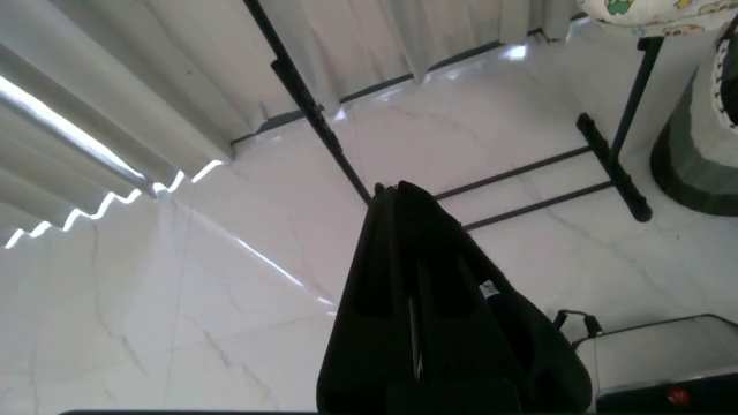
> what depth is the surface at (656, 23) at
Around 60.6 cm.
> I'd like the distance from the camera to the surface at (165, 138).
Around 155.8 cm.
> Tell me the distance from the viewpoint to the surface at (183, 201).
Around 166.6 cm.
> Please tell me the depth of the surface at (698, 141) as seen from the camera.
Around 74.5 cm.
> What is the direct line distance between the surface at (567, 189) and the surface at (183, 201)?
Around 153.1 cm.
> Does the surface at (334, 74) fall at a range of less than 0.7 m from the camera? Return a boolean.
False
